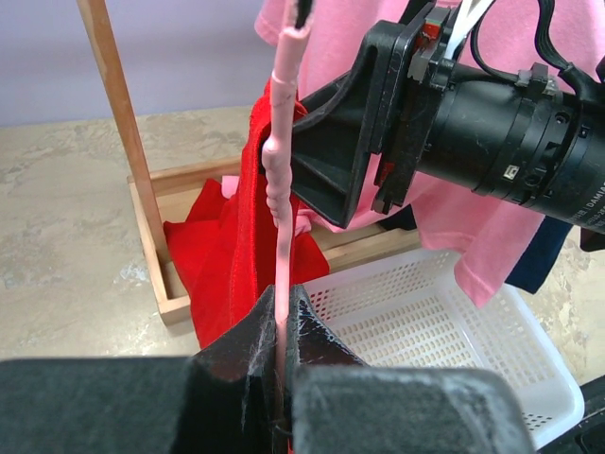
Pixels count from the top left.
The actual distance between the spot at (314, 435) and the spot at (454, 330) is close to 61 cm.
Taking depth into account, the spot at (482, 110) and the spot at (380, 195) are 6 cm apart.
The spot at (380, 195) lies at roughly 20 cm from the camera.
